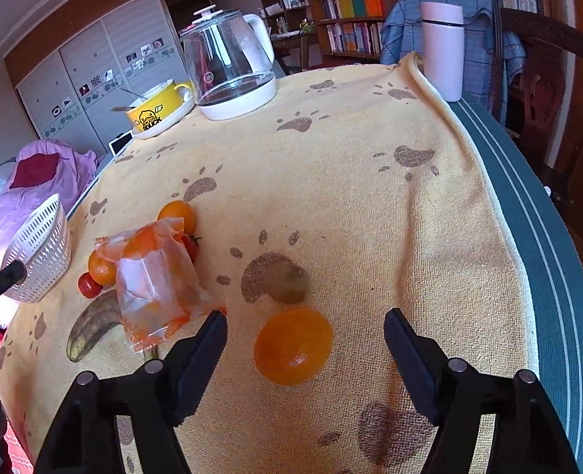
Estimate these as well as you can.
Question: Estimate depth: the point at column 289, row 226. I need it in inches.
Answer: 8 in from the camera.

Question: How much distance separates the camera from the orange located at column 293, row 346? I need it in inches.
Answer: 5 in from the camera.

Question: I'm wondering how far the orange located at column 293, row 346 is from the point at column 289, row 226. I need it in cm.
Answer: It comes to 11 cm.

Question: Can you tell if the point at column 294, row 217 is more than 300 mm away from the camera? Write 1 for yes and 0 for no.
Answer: 0

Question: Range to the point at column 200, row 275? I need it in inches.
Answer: Roughly 8 in from the viewpoint.

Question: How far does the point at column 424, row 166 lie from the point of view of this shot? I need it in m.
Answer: I'd say 0.21 m.

